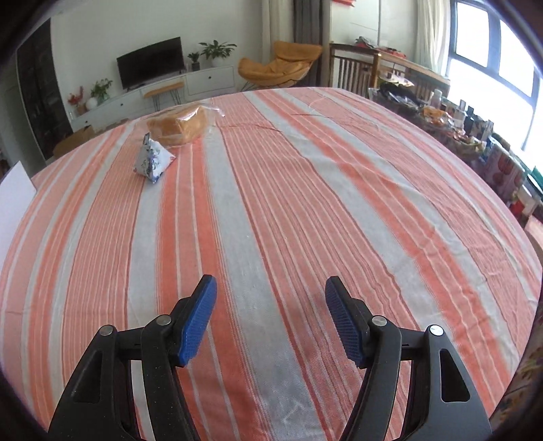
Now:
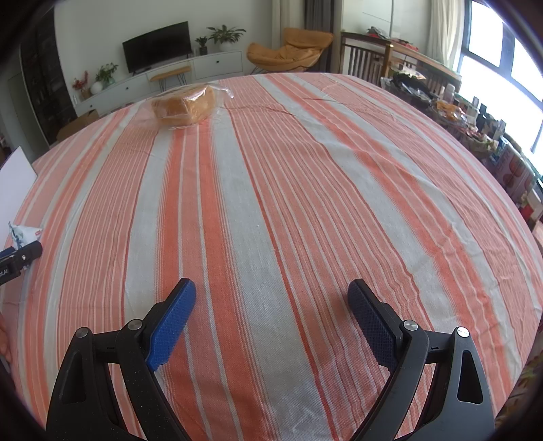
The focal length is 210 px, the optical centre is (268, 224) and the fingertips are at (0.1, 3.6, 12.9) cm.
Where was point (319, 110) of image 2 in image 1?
[306, 126]
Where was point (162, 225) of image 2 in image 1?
[160, 238]
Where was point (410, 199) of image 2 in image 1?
[391, 205]
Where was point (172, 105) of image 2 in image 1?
[166, 125]
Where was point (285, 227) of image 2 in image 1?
[272, 237]
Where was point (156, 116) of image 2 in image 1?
[152, 136]
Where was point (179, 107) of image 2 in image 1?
[173, 127]
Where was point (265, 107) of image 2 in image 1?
[254, 124]
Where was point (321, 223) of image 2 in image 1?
[305, 232]
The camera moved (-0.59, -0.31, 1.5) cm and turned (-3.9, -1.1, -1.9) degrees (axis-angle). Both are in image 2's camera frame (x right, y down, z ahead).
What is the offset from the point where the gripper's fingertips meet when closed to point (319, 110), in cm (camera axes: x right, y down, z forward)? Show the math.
In image 1: (306, 126)
Lens distortion: too large to triangulate
Depth: about 27.3 cm
Right of the camera: about 7.5 cm
Down from the camera: about -16.9 cm
From the fingertips = (right, down, depth) - fingertips = (7.5, -16.9, 27.3) - (0.1, 3.6, 12.9) = (7.4, -20.5, 14.4) cm
Between the fingers? no
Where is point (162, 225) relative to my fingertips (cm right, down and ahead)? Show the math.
In image 1: (160, 238)
Lens distortion: too large to triangulate
Depth: about 14.7 cm
Right of the camera: about -8.2 cm
Down from the camera: about 0.1 cm
From the fingertips = (right, down, depth) - fingertips = (-8.2, 0.1, 14.7) - (0.1, 3.6, 12.9) = (-8.3, -3.5, 1.8) cm
Between the fingers? no
